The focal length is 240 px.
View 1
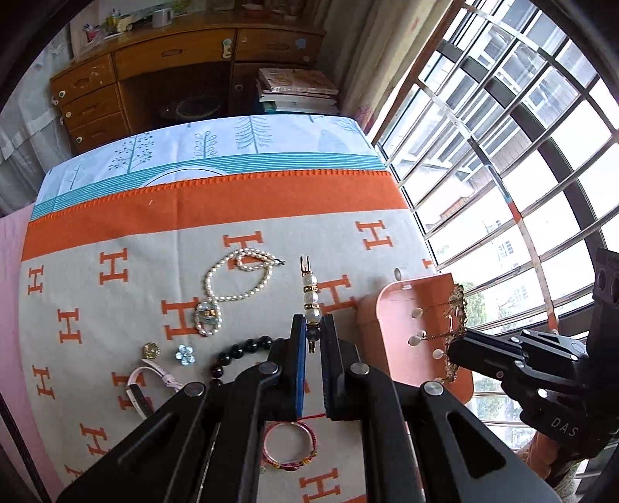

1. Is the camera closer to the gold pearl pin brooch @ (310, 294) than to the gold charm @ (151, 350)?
Yes.
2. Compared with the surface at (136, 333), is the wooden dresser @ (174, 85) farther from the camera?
Yes.
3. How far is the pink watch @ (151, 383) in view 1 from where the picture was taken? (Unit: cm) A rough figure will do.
Approx. 19 centimeters.
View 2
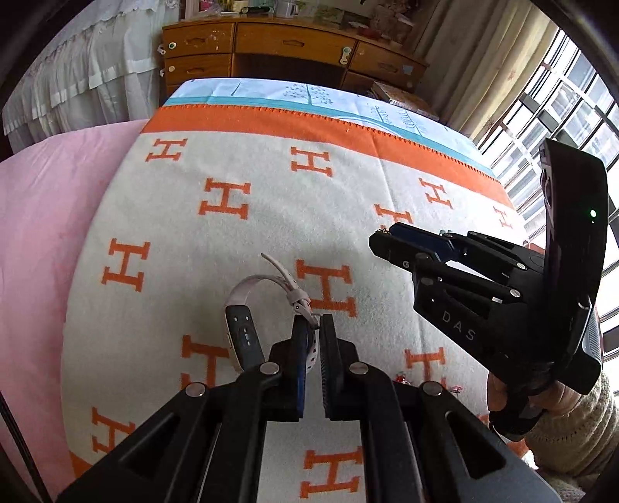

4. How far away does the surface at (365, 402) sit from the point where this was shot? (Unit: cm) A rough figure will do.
Approx. 6 centimeters.
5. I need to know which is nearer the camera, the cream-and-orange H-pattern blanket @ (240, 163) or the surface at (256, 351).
The surface at (256, 351).
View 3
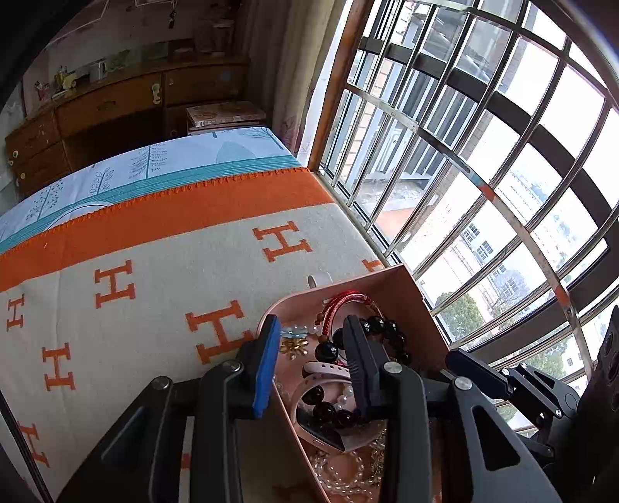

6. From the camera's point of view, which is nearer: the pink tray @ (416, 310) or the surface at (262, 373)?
The surface at (262, 373).
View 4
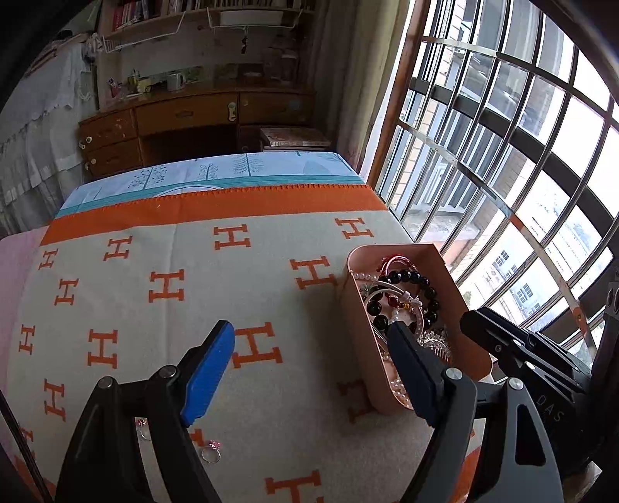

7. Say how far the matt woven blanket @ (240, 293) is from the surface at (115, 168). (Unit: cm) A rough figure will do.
Approx. 118 centimeters.
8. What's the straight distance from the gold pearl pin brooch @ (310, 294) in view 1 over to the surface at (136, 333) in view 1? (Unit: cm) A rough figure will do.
Approx. 21 centimeters.
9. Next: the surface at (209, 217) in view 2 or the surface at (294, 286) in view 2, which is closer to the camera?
The surface at (294, 286) in view 2.
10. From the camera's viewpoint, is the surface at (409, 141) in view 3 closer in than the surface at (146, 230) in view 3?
No.
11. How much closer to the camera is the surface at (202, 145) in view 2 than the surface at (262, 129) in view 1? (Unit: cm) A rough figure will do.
12 centimeters.
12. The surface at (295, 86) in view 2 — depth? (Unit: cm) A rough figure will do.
Approx. 34 centimeters.
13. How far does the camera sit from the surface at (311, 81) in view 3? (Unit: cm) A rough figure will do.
Approx. 46 centimeters.
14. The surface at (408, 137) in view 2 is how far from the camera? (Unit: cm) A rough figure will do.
Approx. 34 centimeters.
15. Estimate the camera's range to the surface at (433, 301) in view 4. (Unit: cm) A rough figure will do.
Approx. 25 centimeters.
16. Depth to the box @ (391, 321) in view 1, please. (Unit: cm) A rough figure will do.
Approx. 27 centimeters.
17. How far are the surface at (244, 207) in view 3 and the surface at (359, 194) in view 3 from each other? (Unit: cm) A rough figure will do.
Approx. 63 centimeters.
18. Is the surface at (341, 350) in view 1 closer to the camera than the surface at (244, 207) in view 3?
Yes.
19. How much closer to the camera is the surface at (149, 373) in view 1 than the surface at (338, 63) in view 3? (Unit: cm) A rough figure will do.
38 centimeters.
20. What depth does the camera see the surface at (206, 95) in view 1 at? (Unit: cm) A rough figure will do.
Approx. 83 centimeters.
